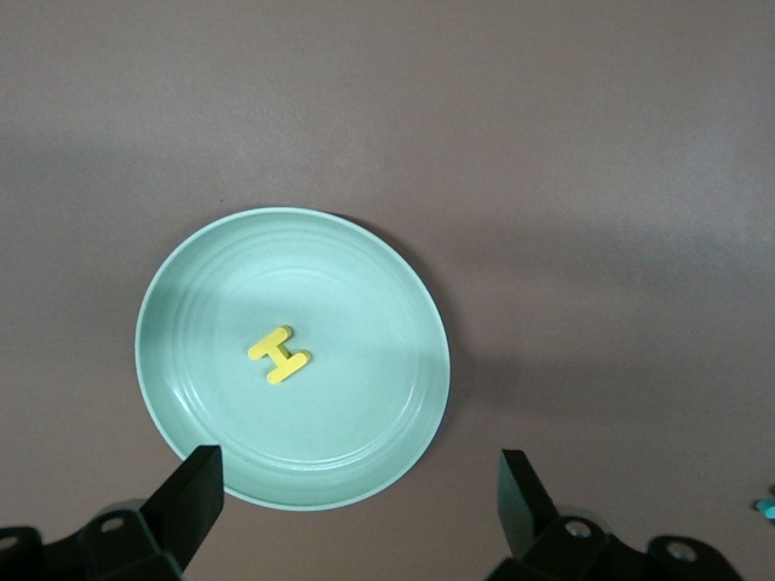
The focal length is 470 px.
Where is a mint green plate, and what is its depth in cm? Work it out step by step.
Location: (408, 316)
Edge pixels: (165, 261), (421, 454)
Apparent size = √((421 - 165)² + (454 - 261)²) = 321 px
True size ≈ 19.8 cm
Depth = focal length · true size / apparent size = 470 · 19.8 / 321 = 29.0 cm
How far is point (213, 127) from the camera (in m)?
0.290
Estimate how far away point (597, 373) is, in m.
0.308
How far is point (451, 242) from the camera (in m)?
0.296
